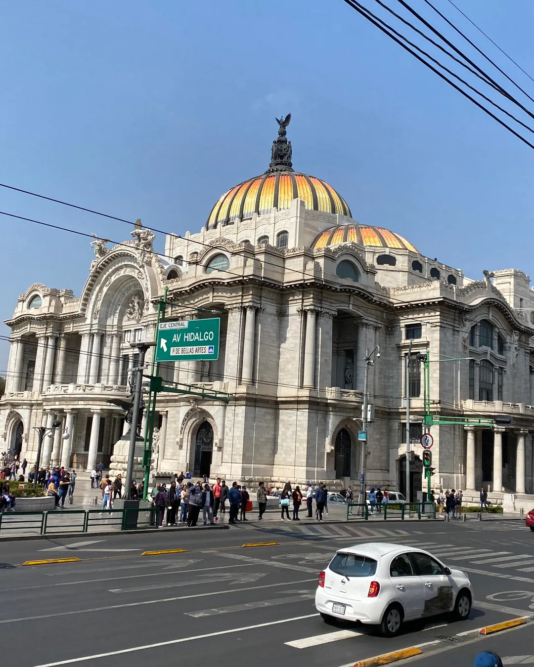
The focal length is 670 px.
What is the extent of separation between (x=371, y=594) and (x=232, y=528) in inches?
689

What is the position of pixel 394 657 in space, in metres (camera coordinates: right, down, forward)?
(1.86, 4.72, 9.69)

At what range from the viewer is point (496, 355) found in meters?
59.1

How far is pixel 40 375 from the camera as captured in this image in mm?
69375

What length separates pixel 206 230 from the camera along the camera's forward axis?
68.3m

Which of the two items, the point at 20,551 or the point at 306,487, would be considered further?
the point at 306,487

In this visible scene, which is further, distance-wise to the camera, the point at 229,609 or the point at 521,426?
the point at 521,426

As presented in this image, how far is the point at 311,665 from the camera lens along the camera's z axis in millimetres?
9219

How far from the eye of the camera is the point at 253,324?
4891 cm

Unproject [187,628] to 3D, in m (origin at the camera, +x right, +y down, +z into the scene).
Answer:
(-1.30, 4.83, 10.91)

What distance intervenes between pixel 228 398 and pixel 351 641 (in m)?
28.1

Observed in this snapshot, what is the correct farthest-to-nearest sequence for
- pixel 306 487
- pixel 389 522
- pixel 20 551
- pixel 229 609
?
pixel 306 487 → pixel 389 522 → pixel 20 551 → pixel 229 609

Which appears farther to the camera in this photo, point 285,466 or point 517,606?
point 285,466

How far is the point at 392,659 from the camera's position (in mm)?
9617

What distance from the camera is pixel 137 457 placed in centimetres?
4778

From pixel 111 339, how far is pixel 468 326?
33939 millimetres

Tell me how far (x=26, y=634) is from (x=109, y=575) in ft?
18.9

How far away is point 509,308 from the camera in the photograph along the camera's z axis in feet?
195

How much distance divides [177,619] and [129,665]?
8.93 ft

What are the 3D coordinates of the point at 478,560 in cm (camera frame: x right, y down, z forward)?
(658, 705, 2075)

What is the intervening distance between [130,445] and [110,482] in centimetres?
539

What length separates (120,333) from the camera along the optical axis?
216 feet

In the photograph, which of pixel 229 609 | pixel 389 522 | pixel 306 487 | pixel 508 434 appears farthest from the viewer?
pixel 508 434
